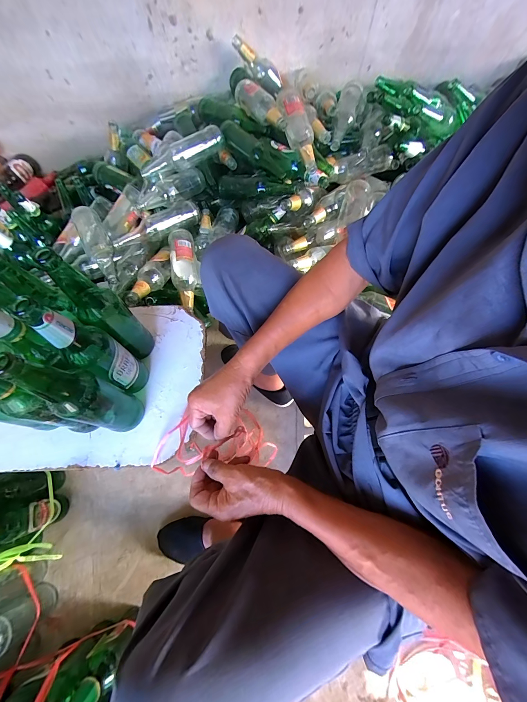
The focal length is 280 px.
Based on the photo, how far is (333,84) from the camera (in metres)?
0.954

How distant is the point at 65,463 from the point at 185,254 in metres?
0.533

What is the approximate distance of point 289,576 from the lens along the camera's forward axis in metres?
0.310

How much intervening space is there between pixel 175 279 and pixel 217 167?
0.448 m

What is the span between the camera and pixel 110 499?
0.708 meters

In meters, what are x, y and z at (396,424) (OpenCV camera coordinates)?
(0.128, 0.070, 0.267)

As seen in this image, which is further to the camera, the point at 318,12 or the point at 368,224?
the point at 318,12

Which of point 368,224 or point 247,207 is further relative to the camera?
point 247,207

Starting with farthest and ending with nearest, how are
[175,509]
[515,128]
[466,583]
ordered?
[175,509] > [466,583] > [515,128]

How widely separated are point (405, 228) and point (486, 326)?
0.507ft

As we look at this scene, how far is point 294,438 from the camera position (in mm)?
764

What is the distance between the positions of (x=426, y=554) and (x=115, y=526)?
0.703m

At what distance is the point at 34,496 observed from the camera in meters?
0.635

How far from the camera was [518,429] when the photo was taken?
0.569ft

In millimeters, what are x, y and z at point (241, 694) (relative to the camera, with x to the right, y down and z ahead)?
(-19, 299, 242)

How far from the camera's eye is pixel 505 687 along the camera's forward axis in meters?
0.206

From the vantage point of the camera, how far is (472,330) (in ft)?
0.645

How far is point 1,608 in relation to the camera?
546 millimetres

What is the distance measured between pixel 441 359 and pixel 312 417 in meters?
0.274

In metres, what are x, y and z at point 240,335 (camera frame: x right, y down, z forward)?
(-0.042, -0.029, 0.517)

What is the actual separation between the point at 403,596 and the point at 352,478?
0.393ft

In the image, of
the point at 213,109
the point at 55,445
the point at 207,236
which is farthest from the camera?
the point at 213,109

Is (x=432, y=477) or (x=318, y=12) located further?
(x=318, y=12)
